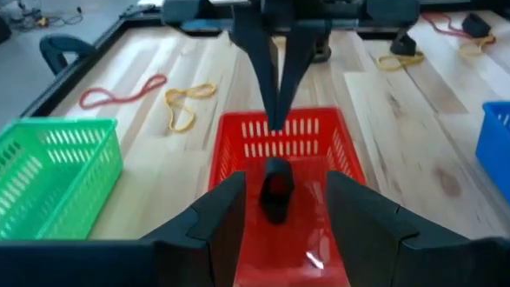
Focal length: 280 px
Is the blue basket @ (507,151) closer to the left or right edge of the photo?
Right.
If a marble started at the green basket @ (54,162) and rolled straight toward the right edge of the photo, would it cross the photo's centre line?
Yes.
